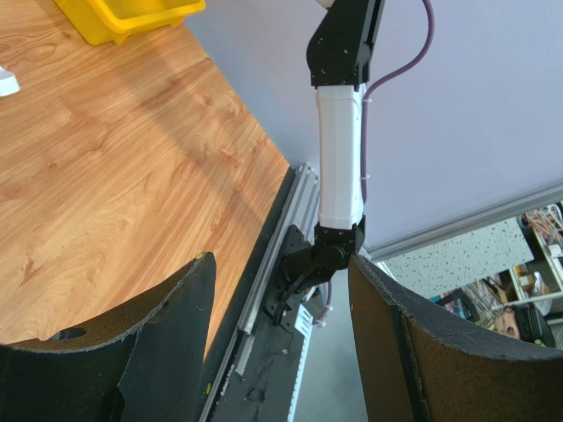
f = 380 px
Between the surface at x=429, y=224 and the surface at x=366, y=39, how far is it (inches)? Best guess: 21.1 inches.
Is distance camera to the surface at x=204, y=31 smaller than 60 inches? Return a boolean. True
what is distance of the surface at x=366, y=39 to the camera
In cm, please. That's 46.1 centimeters.
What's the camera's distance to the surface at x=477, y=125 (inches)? I'd say 28.5 inches.
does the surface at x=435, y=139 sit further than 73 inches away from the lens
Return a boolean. False
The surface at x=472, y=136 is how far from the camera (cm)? Roughly 73.8 centimeters.
